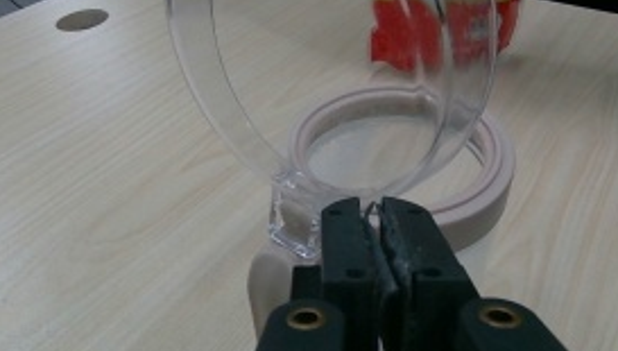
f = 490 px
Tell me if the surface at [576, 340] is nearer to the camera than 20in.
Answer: yes
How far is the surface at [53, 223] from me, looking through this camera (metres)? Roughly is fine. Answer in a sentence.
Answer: Along the camera's viewing axis, the surface at [53, 223] is 0.28m out.
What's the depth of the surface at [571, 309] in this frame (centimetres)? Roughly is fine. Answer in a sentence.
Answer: Seen from the camera, the surface at [571, 309] lies at a depth of 22cm.
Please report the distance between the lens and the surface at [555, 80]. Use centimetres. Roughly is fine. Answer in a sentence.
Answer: The surface at [555, 80] has a depth from the camera of 36cm.
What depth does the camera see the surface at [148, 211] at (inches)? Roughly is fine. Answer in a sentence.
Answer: Looking through the camera, the surface at [148, 211] is about 11in away.
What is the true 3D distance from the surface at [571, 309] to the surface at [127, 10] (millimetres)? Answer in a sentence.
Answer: distance from the surface at [571, 309] to the surface at [127, 10] is roughly 468mm
